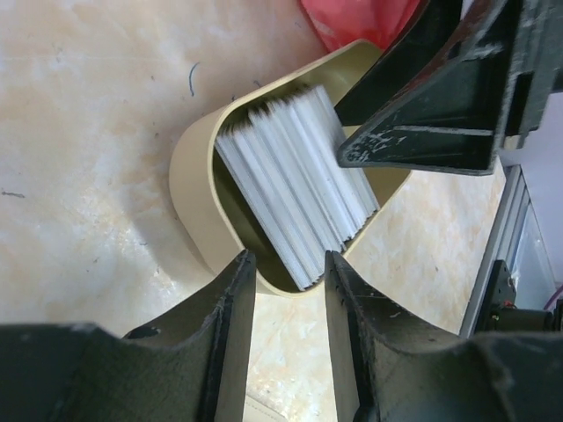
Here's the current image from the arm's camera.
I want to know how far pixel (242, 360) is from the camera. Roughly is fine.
10 cm, roughly.
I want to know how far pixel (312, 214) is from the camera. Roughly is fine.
20 cm, roughly.
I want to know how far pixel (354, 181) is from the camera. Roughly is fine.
22 cm, roughly.
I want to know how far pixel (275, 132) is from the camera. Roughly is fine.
18 cm, roughly.
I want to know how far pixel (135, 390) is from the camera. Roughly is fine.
4 cm, roughly.
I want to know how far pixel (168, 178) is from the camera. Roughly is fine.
19 cm, roughly.
